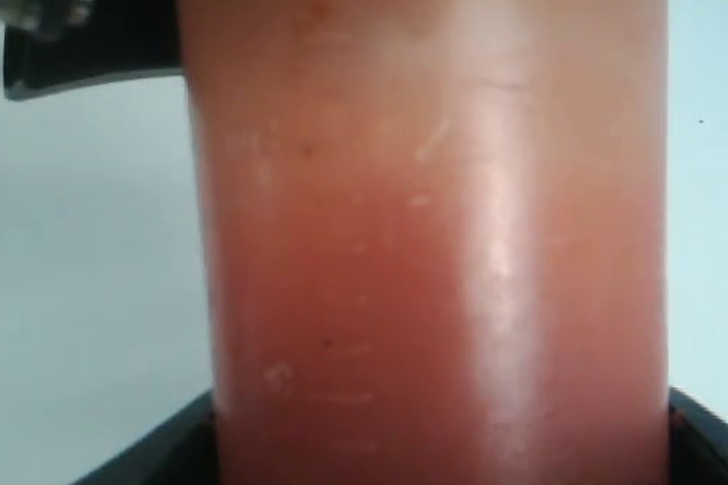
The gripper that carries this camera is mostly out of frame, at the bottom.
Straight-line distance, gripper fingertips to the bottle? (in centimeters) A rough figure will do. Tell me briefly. roughly 7 cm
